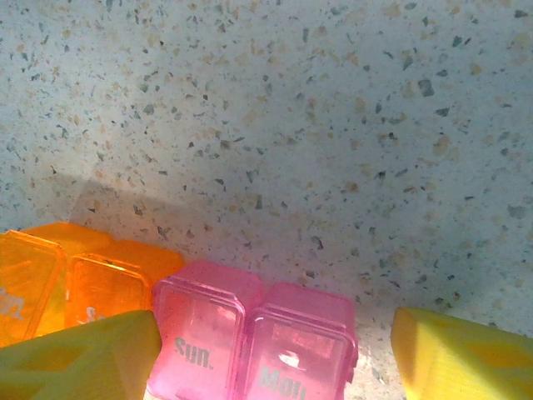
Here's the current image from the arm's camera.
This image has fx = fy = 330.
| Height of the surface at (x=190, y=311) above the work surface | 2.1 cm |
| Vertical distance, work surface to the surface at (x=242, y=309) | 2.1 cm |
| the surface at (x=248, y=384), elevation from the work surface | 2.2 cm |
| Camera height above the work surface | 9.7 cm |
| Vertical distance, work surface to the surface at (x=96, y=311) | 2.4 cm |
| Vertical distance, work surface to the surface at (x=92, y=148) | 0.0 cm |
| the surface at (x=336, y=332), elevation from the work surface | 2.0 cm |
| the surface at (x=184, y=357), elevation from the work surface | 2.2 cm |
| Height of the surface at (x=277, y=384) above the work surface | 2.2 cm |
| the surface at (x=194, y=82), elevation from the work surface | 0.0 cm |
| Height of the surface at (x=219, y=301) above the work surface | 2.1 cm |
